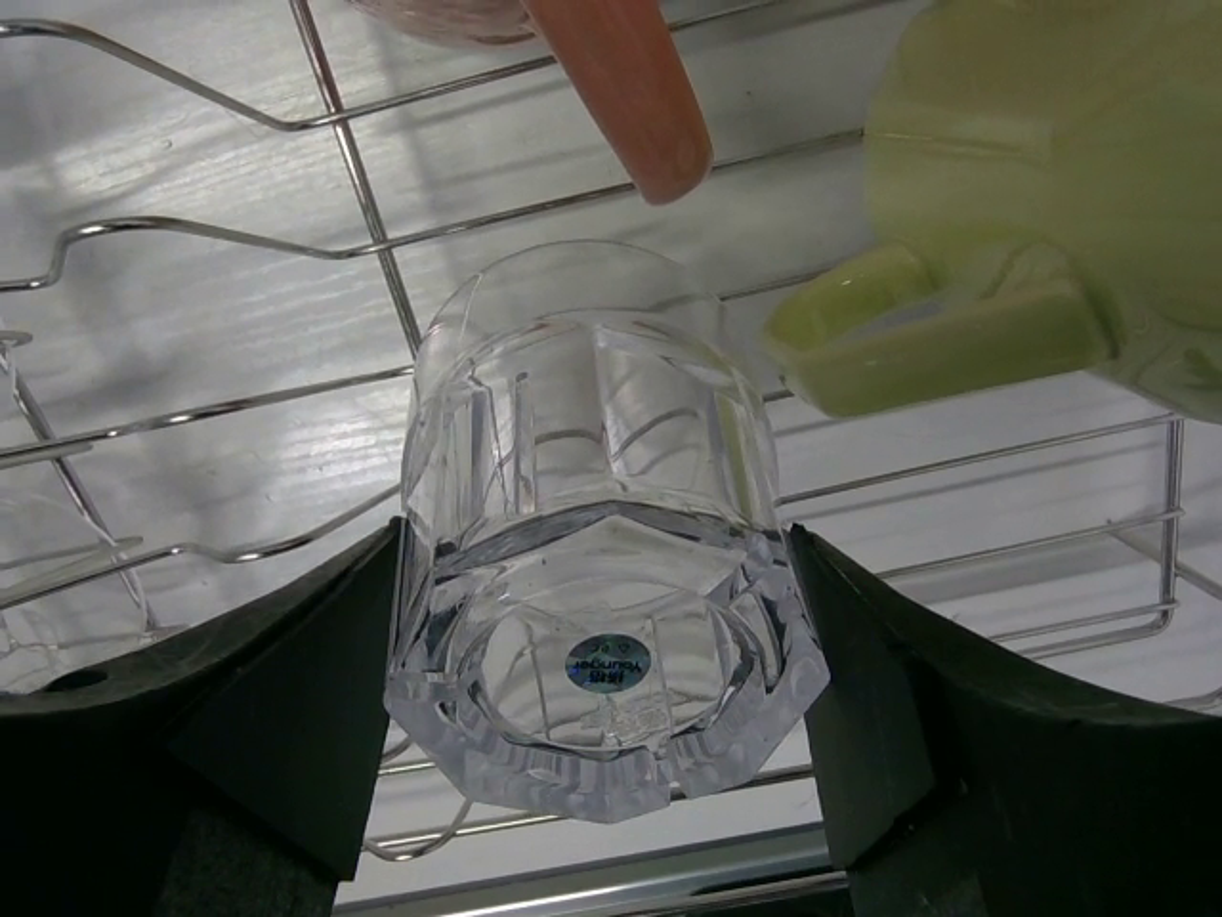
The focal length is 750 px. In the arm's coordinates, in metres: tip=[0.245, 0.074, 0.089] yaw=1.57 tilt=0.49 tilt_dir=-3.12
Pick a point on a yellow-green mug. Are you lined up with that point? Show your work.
Yellow-green mug: pixel (1045, 132)
Going straight down, the gripper lands at: (599, 547)
Error right in the picture ≈ 0.062 m
Error up in the picture ≈ 0.075 m
Picture right, in the arm's axes = (cos(yaw), sin(yaw)) = (cos(1.57), sin(1.57)) = (0.001, 1.000)
Picture up, in the arm's axes = (-sin(yaw), cos(yaw)) = (-1.000, 0.001)
Move = error right × picture right + error up × picture up = 0.062 × (0.001, 1.000) + 0.075 × (-1.000, 0.001) = (-0.075, 0.062) m
New position = tip + move = (0.245, 0.074) + (-0.075, 0.062) = (0.170, 0.136) m
Length of the move = √((-0.075)² + 0.062²) = 0.097 m
Lined up (within 0.02 m)? 0.097 ≥ 0.02, so no
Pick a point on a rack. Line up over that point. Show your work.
Rack: pixel (1138, 621)
Going straight down, the gripper lands at: (599, 547)
Error right in the picture ≈ 0.179 m
Error up in the picture ≈ -0.078 m
Picture right, in the arm's axes = (cos(yaw), sin(yaw)) = (cos(1.57), sin(1.57)) = (0.001, 1.000)
Picture up, in the arm's axes = (-sin(yaw), cos(yaw)) = (-1.000, 0.001)
Move = error right × picture right + error up × picture up = 0.179 × (0.001, 1.000) + (-0.078) × (-1.000, 0.001) = (0.078, 0.179) m
New position = tip + move = (0.245, 0.074) + (0.078, 0.179) = (0.323, 0.253) m
Length of the move = √(0.078² + 0.179²) = 0.195 m
Lined up before the move (within 0.02 m)? 0.195 ≥ 0.02, so no
